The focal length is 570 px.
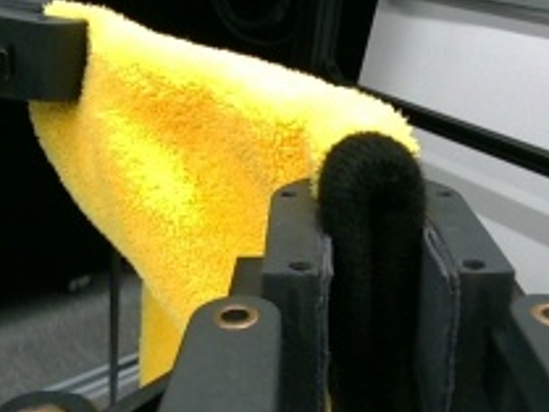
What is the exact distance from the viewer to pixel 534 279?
4.440ft

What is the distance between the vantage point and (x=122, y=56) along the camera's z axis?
162 mm

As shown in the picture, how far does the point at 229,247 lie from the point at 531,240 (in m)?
1.347

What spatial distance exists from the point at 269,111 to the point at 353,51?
4.622 feet

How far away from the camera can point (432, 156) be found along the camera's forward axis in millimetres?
1518

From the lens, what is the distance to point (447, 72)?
4.644 ft

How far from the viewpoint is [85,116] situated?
0.173 m

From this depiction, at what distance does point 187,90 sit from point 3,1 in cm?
6.4

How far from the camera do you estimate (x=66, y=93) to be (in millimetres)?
169

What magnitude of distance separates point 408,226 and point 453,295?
1.7 centimetres

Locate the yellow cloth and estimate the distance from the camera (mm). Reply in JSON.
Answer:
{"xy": [203, 150], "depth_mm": 152}

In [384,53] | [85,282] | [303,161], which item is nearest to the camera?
[303,161]

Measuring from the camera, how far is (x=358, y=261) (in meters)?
0.089

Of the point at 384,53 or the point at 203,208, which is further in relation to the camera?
the point at 384,53

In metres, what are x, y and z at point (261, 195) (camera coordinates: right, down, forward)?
(-0.003, -0.003, 0.141)

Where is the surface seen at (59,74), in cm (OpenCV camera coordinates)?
(-6.1, -3.7, 16.5)

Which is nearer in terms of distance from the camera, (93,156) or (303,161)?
(303,161)

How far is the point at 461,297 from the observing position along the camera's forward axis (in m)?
0.076
